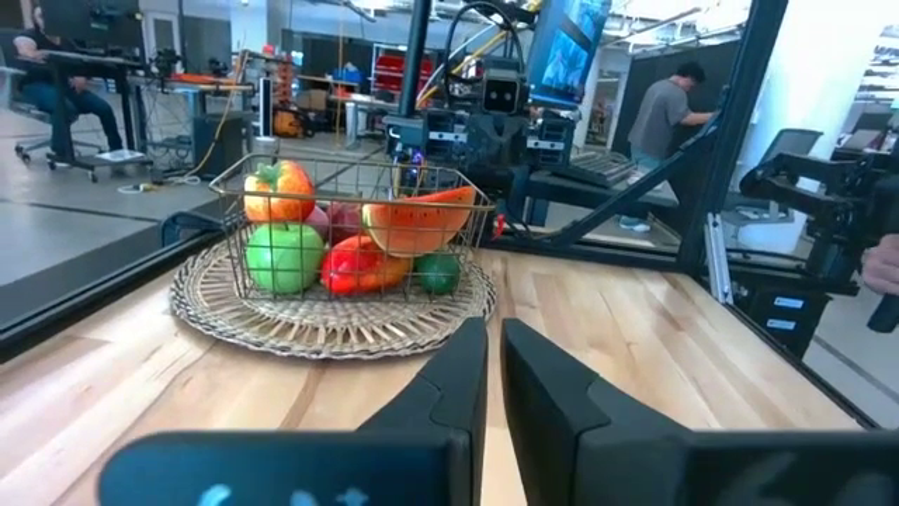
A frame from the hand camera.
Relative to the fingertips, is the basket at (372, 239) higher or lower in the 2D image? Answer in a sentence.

The basket at (372, 239) is higher in the 2D image.

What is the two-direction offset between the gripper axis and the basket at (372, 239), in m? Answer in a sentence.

To line the gripper up with the basket at (372, 239) in its own frame, it should move 0.083 m left and 0.068 m down.

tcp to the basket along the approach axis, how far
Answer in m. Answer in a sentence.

Along the tool axis, the basket sits beyond the tool tip by 0.293 m.

